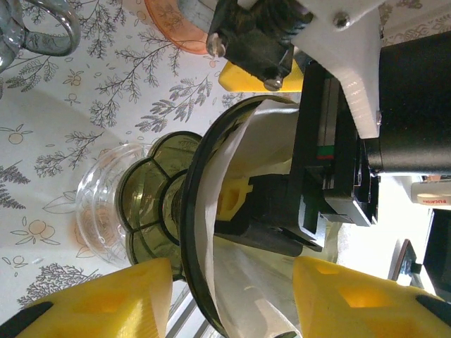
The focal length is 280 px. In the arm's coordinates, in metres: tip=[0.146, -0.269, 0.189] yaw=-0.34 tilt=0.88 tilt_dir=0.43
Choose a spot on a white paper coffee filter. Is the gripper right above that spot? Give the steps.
White paper coffee filter: at (257, 151)
Going straight down, the gripper lands at: (142, 244)
Error right in the picture ≈ 0.030 m
Error up in the picture ≈ 0.046 m
Picture right, in the arm's axes = (cos(yaw), sin(yaw)) = (cos(-0.34), sin(-0.34)) = (0.943, -0.333)
Picture up, in the arm's axes = (-sin(yaw), cos(yaw)) = (0.333, 0.943)
Move = error right * picture right + error up * picture up = 0.030 * (0.943, -0.333) + 0.046 * (0.333, 0.943) = (0.044, 0.033) m
Goal = tip + move = (0.146, -0.269) + (0.044, 0.033) = (0.190, -0.236) m
Length of the move = sqrt(0.044^2 + 0.033^2) = 0.055 m
Lined up (within 0.02 m)? 0.055 >= 0.02, so no
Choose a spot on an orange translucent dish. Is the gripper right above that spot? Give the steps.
Orange translucent dish: at (173, 24)
Going straight down, the gripper lands at: (142, 244)
Error right in the picture ≈ 0.065 m
Error up in the picture ≈ 0.206 m
Picture right, in the arm's axes = (cos(yaw), sin(yaw)) = (cos(-0.34), sin(-0.34)) = (0.943, -0.333)
Picture up, in the arm's axes = (-sin(yaw), cos(yaw)) = (0.333, 0.943)
Move = error right * picture right + error up * picture up = 0.065 * (0.943, -0.333) + 0.206 * (0.333, 0.943) = (0.130, 0.173) m
Goal = tip + move = (0.146, -0.269) + (0.130, 0.173) = (0.276, -0.096) m
Length of the move = sqrt(0.130^2 + 0.173^2) = 0.216 m
Lined up (within 0.02 m)? 0.216 >= 0.02, so no
